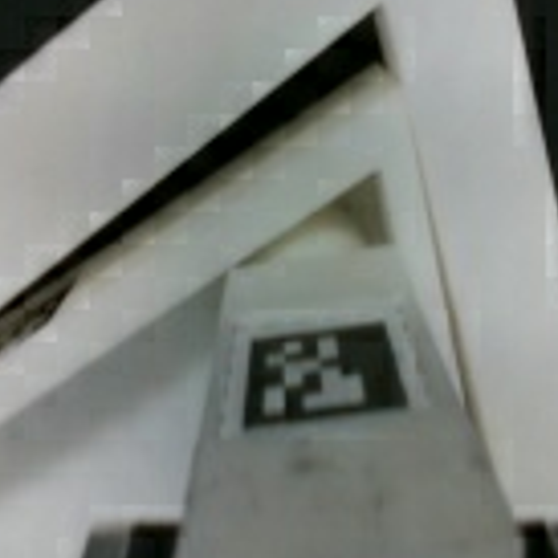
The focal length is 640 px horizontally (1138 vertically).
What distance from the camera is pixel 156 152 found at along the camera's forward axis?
0.381ft

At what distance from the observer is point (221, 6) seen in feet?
0.367

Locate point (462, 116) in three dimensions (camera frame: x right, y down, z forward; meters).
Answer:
(0.033, -0.016, 0.113)

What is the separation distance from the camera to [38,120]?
0.116 metres

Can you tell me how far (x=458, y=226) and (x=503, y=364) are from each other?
18 millimetres

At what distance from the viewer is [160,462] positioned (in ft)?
0.499

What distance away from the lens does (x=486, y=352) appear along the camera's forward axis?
0.120m

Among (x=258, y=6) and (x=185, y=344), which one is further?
(x=185, y=344)

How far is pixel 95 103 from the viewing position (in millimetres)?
115

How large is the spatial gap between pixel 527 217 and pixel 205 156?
6.6cm

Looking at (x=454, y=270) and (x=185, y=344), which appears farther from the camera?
(x=185, y=344)

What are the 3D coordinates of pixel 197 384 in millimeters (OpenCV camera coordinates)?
(-19, 14, 149)

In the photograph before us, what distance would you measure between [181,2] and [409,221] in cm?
4.6

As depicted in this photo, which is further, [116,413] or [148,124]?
[116,413]

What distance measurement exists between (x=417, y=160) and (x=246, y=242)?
0.105 feet

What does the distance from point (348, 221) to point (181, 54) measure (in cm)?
3.8

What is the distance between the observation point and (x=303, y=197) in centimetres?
11.4

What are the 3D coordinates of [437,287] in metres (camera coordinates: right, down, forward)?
(0.029, 0.001, 0.118)

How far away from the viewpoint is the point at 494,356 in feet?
0.393

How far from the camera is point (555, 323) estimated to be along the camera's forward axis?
118mm
